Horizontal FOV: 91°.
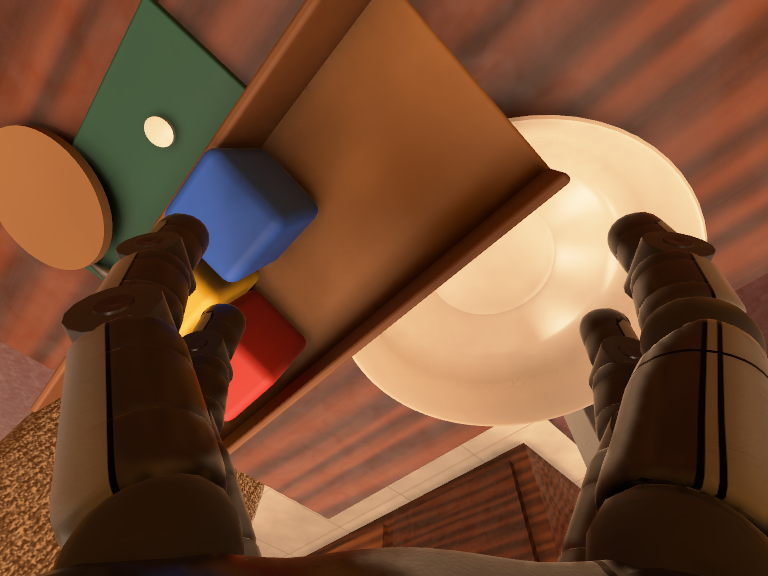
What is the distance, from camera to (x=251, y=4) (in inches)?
10.15

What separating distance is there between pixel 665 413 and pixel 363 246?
17.2 centimetres

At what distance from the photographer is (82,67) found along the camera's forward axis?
0.283m

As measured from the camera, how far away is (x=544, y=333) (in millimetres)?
361

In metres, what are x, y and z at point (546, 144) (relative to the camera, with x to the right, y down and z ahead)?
(0.113, -0.099, 0.261)

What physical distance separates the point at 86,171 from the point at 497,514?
1.616 metres

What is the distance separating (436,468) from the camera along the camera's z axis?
1.694m

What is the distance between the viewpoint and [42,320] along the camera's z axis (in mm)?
411

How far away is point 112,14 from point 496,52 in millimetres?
271

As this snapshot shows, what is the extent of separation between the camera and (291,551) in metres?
2.152

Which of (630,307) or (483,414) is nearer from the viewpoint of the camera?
(630,307)

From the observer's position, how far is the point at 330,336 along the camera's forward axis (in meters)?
0.236

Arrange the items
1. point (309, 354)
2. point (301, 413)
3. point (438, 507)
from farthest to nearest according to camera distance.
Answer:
point (438, 507)
point (301, 413)
point (309, 354)

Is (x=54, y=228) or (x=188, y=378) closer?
(x=188, y=378)

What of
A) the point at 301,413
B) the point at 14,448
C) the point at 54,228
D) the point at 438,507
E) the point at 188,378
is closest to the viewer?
the point at 188,378

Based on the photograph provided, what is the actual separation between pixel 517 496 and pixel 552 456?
0.303 m

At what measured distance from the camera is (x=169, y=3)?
0.260m

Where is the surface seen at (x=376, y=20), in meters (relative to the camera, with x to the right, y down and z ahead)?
(-0.003, -0.122, 0.172)

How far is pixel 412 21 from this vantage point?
16.9cm

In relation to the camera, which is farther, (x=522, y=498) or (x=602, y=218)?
(x=522, y=498)

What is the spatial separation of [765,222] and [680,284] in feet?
1.158

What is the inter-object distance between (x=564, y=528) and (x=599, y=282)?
1428 mm

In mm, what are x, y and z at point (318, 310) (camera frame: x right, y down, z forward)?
(-40, 14, 232)
